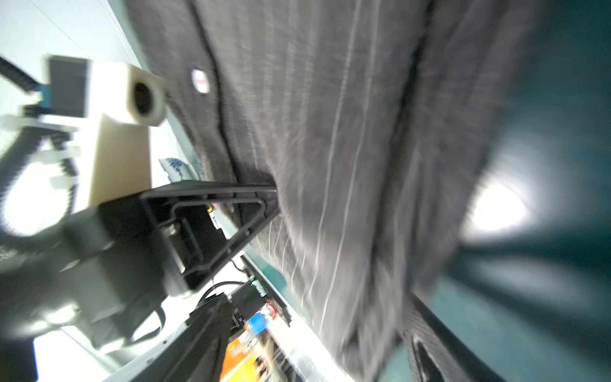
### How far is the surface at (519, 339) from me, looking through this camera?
83 millimeters.

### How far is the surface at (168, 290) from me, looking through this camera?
134 millimeters.

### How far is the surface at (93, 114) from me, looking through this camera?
121 millimeters.

